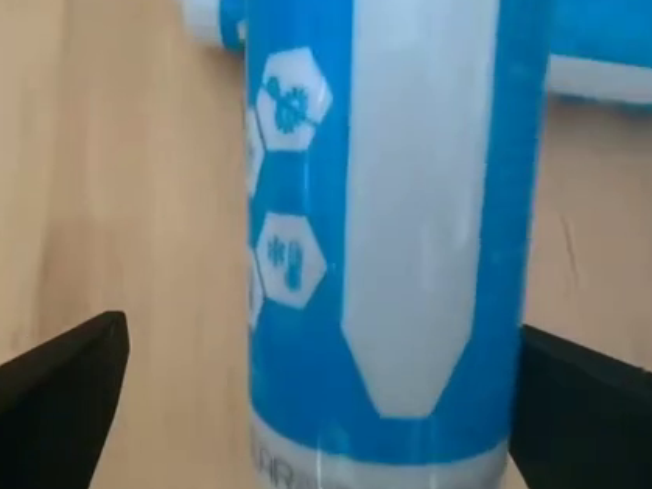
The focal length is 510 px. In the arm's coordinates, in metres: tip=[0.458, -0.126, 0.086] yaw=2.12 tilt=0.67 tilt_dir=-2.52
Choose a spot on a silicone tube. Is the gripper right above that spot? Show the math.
Silicone tube: pixel (399, 49)
Going straight down, the gripper lands at: (298, 371)
Error right in the image ~ 0.011 m
Error up in the image ~ 0.025 m
Image right, in the arm's axes = (cos(yaw), sin(yaw)) = (cos(2.12), sin(2.12)) = (-0.522, 0.853)
Image up, in the arm's axes = (-sin(yaw), cos(yaw)) = (-0.853, -0.522)
Move = error right * image right + error up * image up = 0.011 * (-0.522, 0.853) + 0.025 * (-0.853, -0.522) = (-0.027, -0.004) m
New position = tip + move = (0.458, -0.126) + (-0.027, -0.004) = (0.431, -0.130) m
Distance to move = sqrt((-0.027)**2 + (-0.004)**2) = 0.027 m
Lined up (within 0.02 m)? 0.027 >= 0.02, so no
